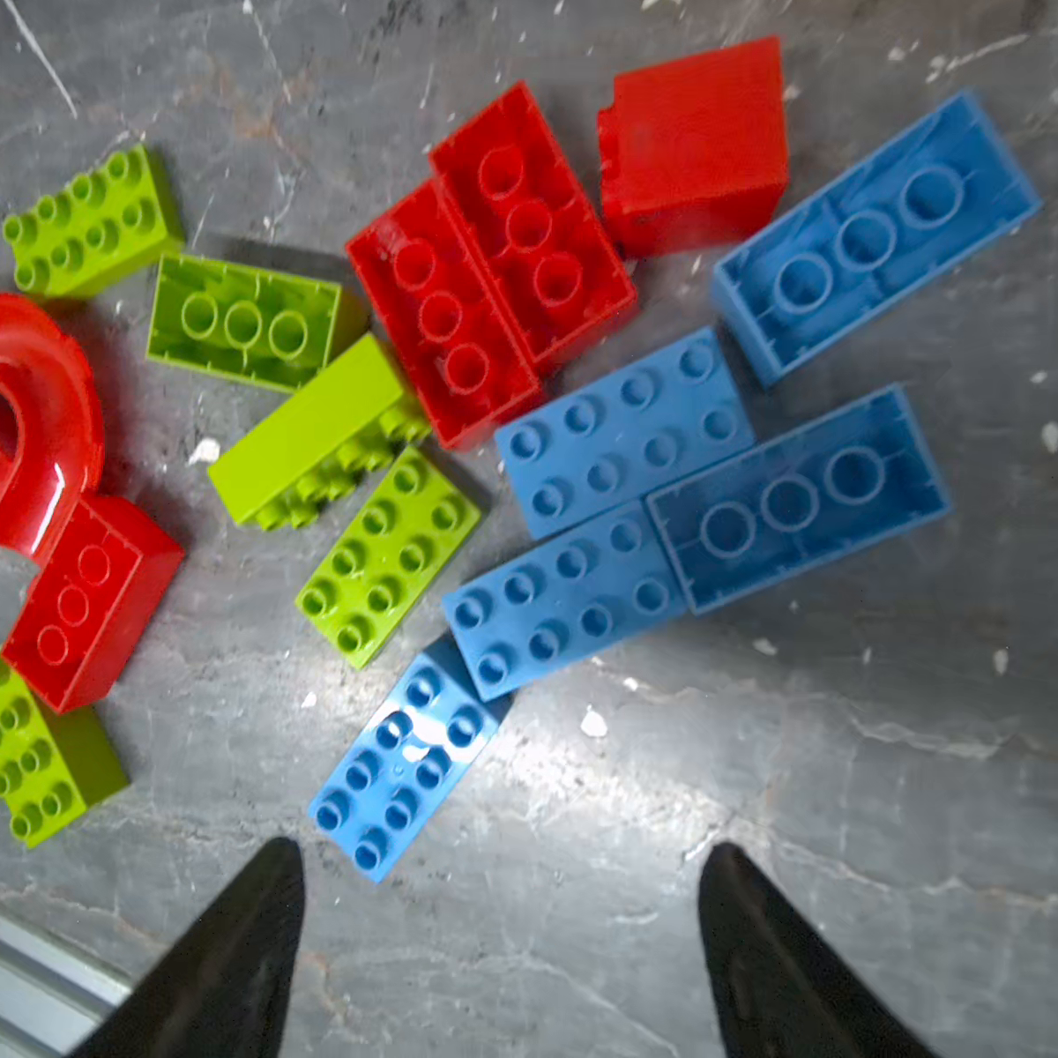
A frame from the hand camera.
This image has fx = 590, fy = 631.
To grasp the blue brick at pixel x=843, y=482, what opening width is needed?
The breadth of the blue brick at pixel x=843, y=482 is about 3.2 centimeters.
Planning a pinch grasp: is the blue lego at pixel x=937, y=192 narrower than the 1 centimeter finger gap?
no
